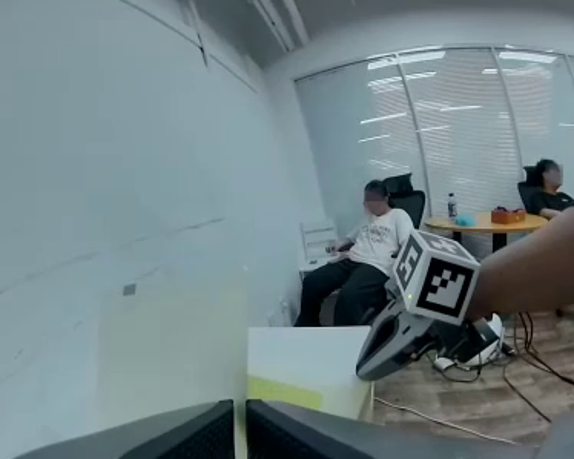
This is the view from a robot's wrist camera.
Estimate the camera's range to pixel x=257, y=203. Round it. Looks like 62 in.
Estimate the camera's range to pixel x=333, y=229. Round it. Looks like 102 in.
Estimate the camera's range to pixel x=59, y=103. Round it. Looks like 17 in.
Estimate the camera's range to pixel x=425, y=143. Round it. Looks like 90 in.
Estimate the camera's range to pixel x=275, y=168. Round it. Looks like 84 in.
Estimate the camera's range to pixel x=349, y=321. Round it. Looks like 55 in.
